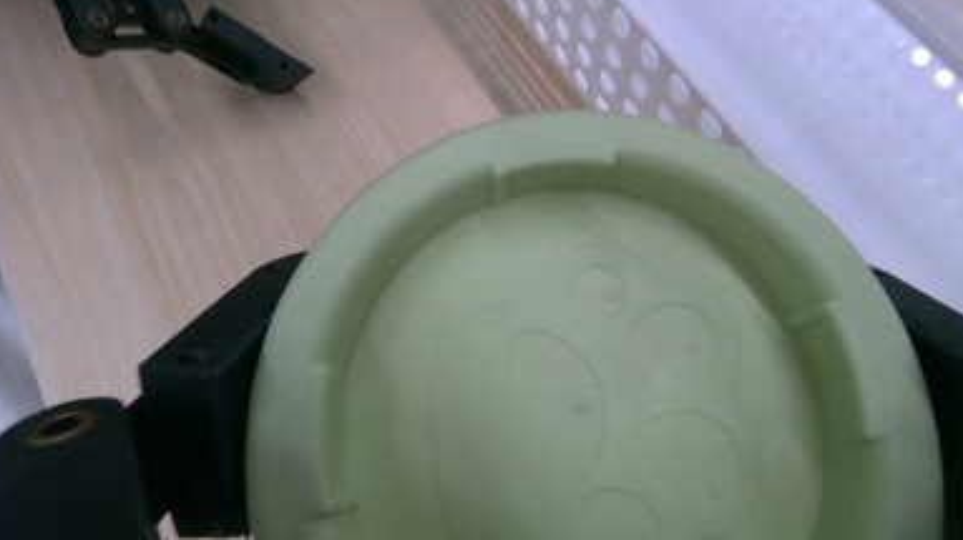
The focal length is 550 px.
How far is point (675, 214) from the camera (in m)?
0.076
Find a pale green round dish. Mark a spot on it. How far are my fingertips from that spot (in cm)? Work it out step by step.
Where the fingertips would meet: at (552, 280), depth ≈ 11.2 cm
Pale green round dish: at (589, 355), depth ≈ 7.1 cm
Ahead = object depth - fingertip depth = 7.1 - 11.2 = -4.1 cm
Right of the fingertips ≈ 0.2 cm
Down from the fingertips ≈ 0.7 cm
Distance = sqrt(ahead^2 + right^2 + down^2) = sqrt((-4.1)^2 + 0.2^2 + 0.7^2) = 4.2 cm
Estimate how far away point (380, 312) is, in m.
0.072
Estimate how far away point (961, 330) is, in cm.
6.9
